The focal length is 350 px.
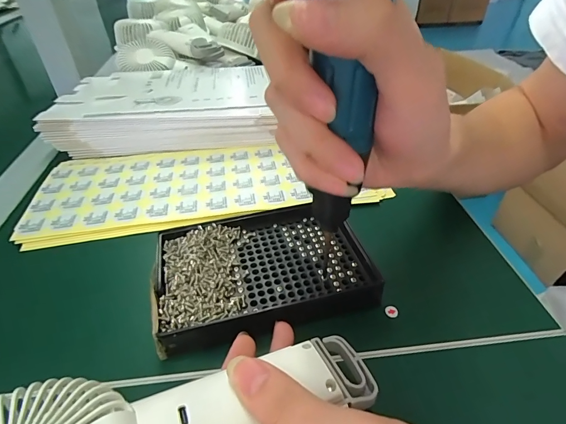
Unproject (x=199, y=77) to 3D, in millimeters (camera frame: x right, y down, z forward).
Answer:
(-109, -175, 457)

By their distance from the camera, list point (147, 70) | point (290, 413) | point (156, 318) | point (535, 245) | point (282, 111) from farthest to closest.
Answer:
point (535, 245), point (147, 70), point (156, 318), point (282, 111), point (290, 413)

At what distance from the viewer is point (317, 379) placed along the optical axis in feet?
0.523

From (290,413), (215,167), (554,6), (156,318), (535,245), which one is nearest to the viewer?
(290,413)

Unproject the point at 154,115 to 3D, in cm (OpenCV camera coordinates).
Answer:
(-13.6, -10.2, 37.2)

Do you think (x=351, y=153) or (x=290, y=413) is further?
(x=351, y=153)

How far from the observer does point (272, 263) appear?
24.5cm

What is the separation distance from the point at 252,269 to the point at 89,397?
0.120 meters

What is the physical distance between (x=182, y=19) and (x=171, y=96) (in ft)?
0.873

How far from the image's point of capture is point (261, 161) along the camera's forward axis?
0.367 m

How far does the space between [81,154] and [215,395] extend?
336 mm

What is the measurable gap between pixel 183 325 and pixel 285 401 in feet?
0.316

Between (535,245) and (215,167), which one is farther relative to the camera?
(535,245)

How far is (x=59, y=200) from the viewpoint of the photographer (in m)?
0.322

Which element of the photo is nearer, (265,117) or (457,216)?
(457,216)

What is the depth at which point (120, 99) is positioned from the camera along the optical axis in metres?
0.396

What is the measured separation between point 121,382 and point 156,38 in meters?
0.490

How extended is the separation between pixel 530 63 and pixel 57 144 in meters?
2.699

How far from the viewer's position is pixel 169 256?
0.244m

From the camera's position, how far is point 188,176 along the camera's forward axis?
0.350 metres

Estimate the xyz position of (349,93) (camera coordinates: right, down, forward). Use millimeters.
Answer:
(28, -50, 149)

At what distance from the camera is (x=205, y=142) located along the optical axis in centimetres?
39.2

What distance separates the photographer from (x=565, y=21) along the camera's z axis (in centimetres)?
25.6
